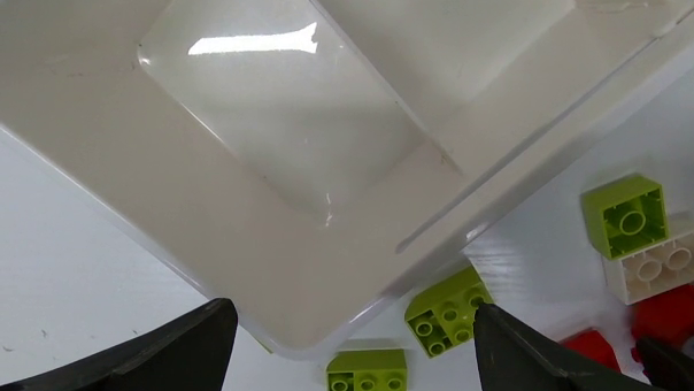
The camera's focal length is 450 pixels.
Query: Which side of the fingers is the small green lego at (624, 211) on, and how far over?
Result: Right: 13.4 centimetres
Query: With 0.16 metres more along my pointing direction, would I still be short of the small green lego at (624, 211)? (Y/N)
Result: N
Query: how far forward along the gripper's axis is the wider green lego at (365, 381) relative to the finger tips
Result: 2.9 centimetres
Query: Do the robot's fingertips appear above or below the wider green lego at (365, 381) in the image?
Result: Above
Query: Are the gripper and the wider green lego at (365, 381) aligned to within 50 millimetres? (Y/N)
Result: N
